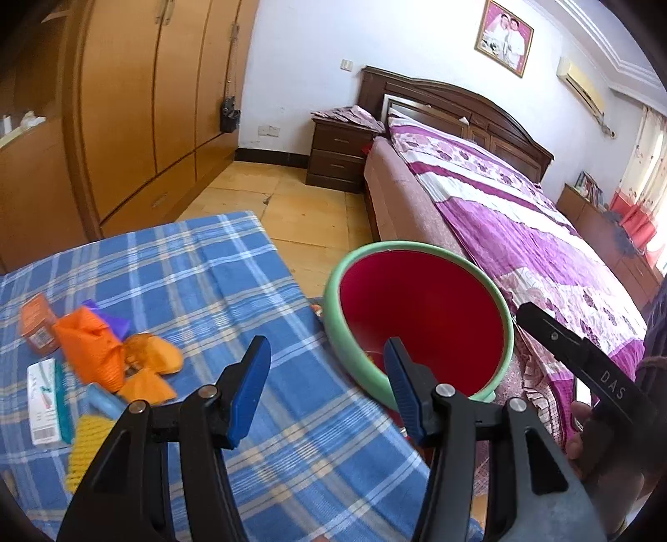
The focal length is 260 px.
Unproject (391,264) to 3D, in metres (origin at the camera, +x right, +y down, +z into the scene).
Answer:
(0.090, -0.016, 0.370)

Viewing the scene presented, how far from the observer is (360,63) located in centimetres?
145.2

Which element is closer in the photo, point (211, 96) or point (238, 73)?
point (211, 96)

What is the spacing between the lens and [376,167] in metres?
1.410

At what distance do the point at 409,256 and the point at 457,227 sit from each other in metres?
0.460

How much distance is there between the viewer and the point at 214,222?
0.364 meters

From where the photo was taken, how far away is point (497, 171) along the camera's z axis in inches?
60.01

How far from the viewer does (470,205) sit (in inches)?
31.04

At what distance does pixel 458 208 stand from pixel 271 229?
95.0cm

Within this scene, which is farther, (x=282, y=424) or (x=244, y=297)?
(x=244, y=297)

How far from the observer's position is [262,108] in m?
1.697

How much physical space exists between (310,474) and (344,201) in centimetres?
173.2

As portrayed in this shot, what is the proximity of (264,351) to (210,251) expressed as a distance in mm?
251

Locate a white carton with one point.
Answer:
(44, 400)

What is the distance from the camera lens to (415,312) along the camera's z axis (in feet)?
1.407

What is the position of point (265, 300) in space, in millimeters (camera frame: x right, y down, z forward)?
(-71, 27, 275)

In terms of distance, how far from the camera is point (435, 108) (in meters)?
1.618

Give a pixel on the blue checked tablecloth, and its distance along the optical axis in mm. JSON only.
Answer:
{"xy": [200, 267], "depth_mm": 290}
